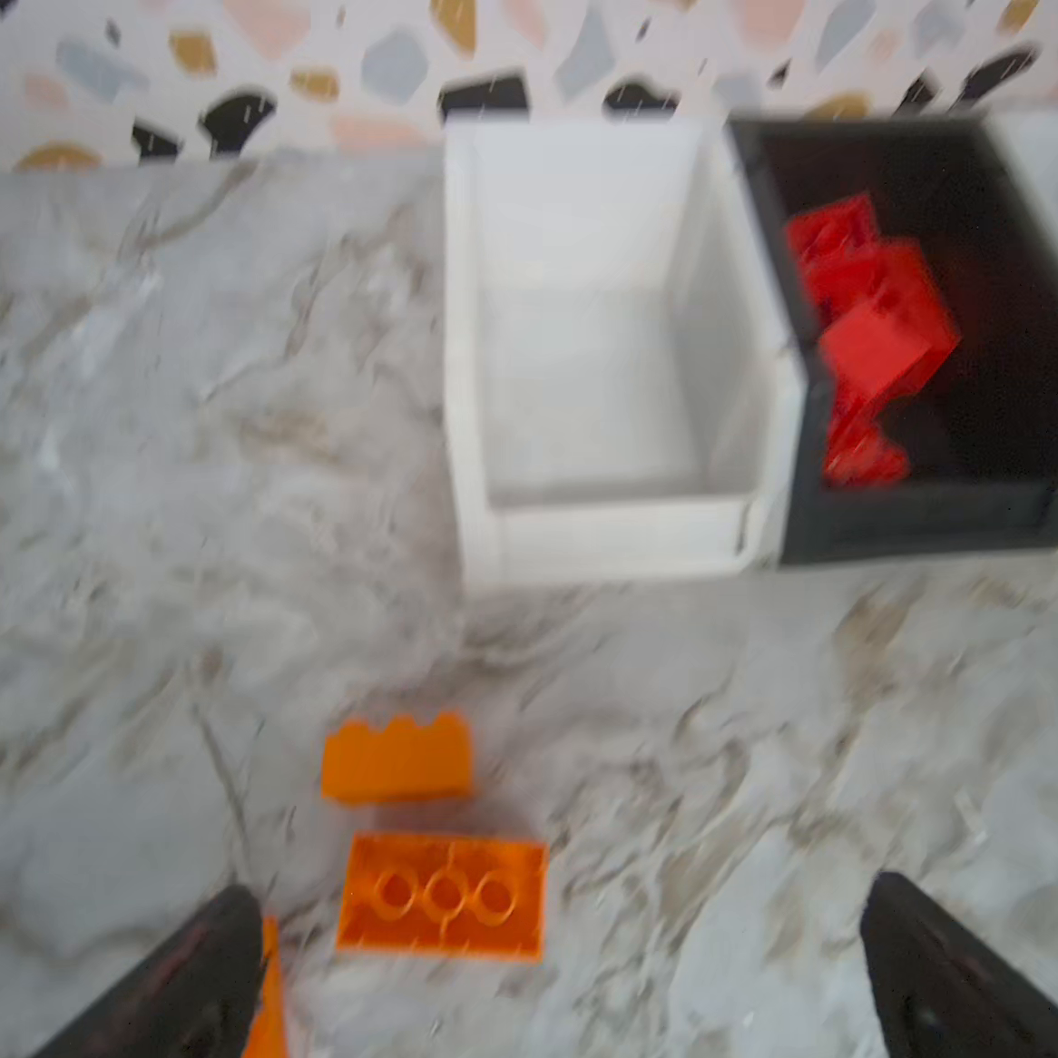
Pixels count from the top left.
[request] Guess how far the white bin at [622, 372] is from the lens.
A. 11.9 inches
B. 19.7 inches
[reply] A. 11.9 inches
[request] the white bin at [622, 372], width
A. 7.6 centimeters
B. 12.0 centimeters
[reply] B. 12.0 centimeters
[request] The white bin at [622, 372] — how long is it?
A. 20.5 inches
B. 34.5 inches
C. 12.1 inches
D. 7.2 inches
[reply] D. 7.2 inches
